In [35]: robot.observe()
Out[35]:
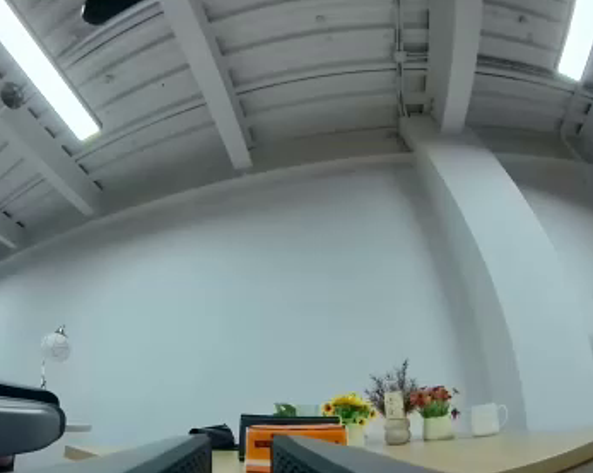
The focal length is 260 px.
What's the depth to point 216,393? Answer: About 1.22 m.
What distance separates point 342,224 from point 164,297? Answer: About 1.39 m apart.
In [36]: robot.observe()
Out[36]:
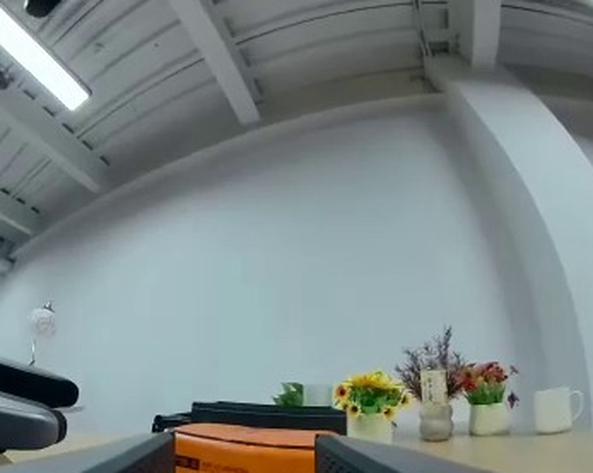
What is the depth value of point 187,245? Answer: Roughly 1.68 m from the viewpoint.
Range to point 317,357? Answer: The camera is 1.11 m from point 317,357.
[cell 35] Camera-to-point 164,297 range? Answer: About 1.67 m.
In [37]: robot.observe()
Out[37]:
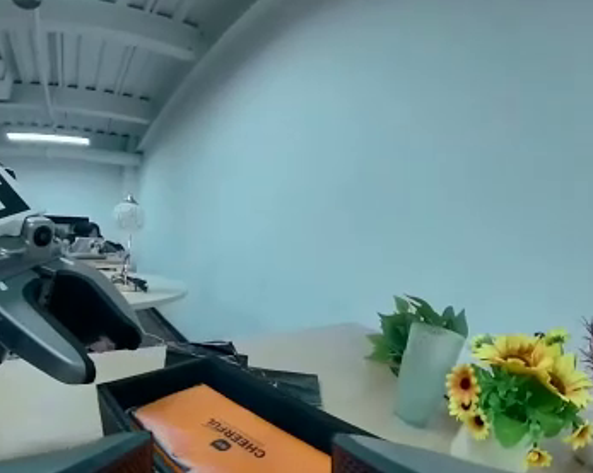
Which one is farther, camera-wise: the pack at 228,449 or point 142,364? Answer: Point 142,364 is further away.
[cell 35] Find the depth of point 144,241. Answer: The camera is 2.06 m from point 144,241.
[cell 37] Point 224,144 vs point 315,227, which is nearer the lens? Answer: Point 315,227, it seems.
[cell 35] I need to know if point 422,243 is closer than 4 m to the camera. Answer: yes
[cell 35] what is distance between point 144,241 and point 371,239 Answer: Around 1.86 m, point to point.
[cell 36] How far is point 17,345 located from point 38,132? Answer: Approximately 2.37 m.
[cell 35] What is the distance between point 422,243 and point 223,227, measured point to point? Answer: 1.45 m or so.
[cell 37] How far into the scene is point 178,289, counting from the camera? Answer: Depth: 1.11 m.
